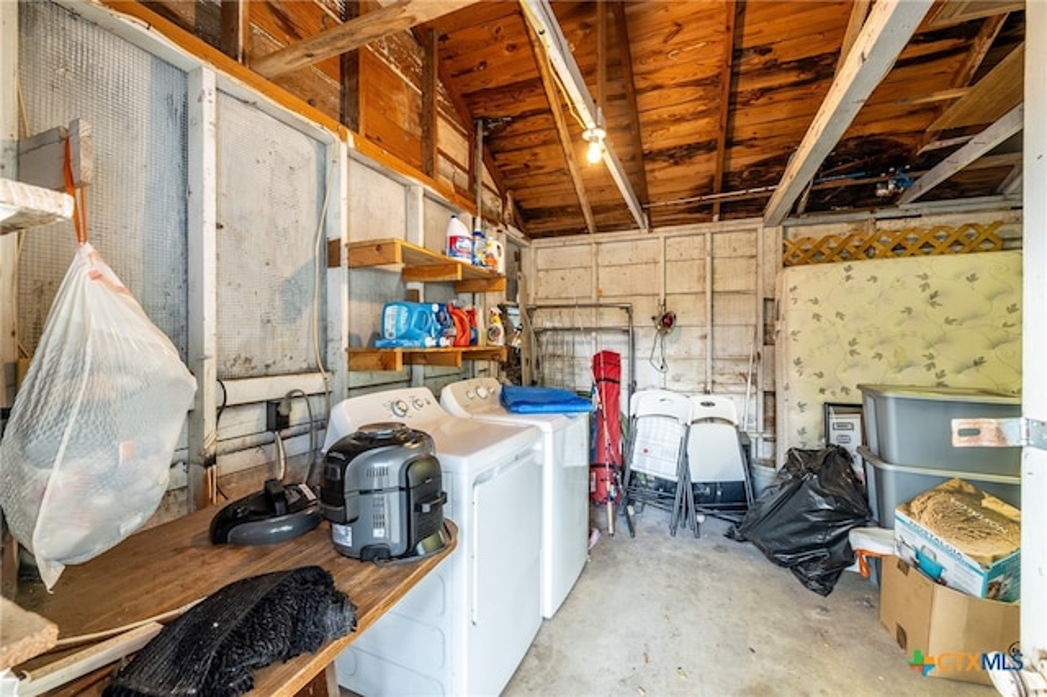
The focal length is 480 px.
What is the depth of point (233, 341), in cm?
163.6
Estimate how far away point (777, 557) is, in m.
2.503
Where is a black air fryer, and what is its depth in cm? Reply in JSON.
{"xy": [383, 493], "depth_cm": 119.3}
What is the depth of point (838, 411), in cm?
284.1
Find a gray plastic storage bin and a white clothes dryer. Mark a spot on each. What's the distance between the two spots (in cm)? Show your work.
Gray plastic storage bin: pixel (931, 426), depth ≈ 218.8 cm
White clothes dryer: pixel (553, 481), depth ≈ 207.1 cm
Offset in the image plane ≈ 173.5 cm
Depth offset = 218.8 - 207.1 = 11.7 cm
Straight-line distance = √(offset in the image plane² + depth offset²) = √(173.5² + 11.7²) = 173.9 cm
